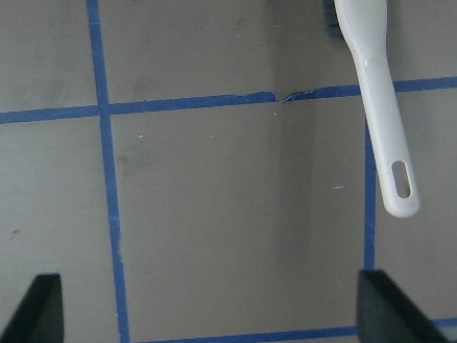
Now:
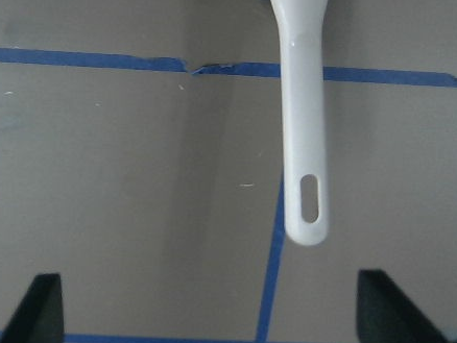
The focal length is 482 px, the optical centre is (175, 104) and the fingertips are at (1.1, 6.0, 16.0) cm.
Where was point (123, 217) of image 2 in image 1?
[239, 227]
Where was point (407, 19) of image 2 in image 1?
[444, 36]
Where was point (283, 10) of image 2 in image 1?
[354, 40]
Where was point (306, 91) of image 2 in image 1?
[383, 97]
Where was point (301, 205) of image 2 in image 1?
[395, 185]
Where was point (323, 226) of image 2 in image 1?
[416, 200]
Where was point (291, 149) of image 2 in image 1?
[379, 143]
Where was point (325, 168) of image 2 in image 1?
[408, 155]
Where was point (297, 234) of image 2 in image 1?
[395, 209]
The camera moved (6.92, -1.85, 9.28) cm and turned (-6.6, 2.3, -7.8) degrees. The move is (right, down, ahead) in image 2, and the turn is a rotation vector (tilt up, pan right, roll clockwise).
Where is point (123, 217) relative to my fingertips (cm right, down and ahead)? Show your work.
In image 1: (239, 227)
Lens distortion: small
Corrected for the turn = (239, 227) rotated by (6.6, -2.3, 7.8) degrees = (205, 175)
Disparity in x = 205 − 123 = 82 px
Pixels from centre = 205 − 175 = 30 px
Depth = (focal length × move right − pixels from centre × move ahead) ÷ disparity = (482 × 6.92 − 30 × 9.28) ÷ 82 = (3335.44 − 278.4) ÷ 82 = 3057.04 ÷ 82 = 37.3 cm
Right of the camera = (x − centre x) × depth ÷ focal length = (123 − 175) × 37.3 ÷ 482 = -4.0 cm
Down from the camera = (y − centre y) × depth ÷ focal length = (217 − 104) × 37.3 ÷ 482 = 8.7 cm
From the fingertips = (right, down, depth) − fingertips = (-4.0, 8.7, 37.3) − (1.1, 6.0, 16.0) = (-5.1, 2.7, 21.3) cm
Between the fingers? no
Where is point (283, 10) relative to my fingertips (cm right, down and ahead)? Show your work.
In image 1: (354, 40)
Lens distortion: small
Corrected for the turn = (354, 40) rotated by (6.6, -2.3, 7.8) degrees = (346, 8)
Disparity in x = 346 − 283 = 63 px
Pixels from centre = 346 − 175 = 171 px
Depth = (focal length × move right − pixels from centre × move ahead) ÷ disparity = (482 × 6.92 − 171 × 9.28) ÷ 63 = (3335.44 − 1586.88) ÷ 63 = 1748.56 ÷ 63 = 27.8 cm
Right of the camera = (x − centre x) × depth ÷ focal length = (283 − 175) × 27.8 ÷ 482 = 6.2 cm
Down from the camera = (y − centre y) × depth ÷ focal length = (10 − 104) × 27.8 ÷ 482 = -5.4 cm
From the fingertips = (right, down, depth) − fingertips = (6.2, -5.4, 27.8) − (1.1, 6.0, 16.0) = (5.1, -11.4, 11.8) cm
Between the fingers? no
